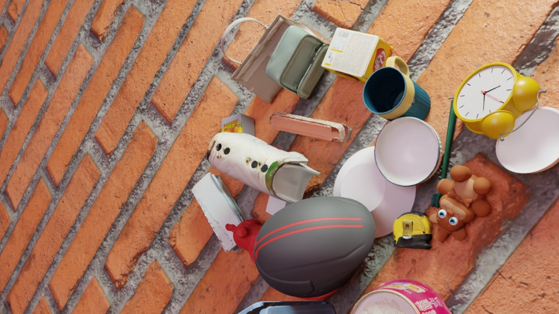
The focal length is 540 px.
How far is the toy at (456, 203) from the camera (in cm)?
86.9
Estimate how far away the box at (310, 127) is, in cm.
110.7
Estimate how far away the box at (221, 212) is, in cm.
121.5
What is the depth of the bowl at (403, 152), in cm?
92.7
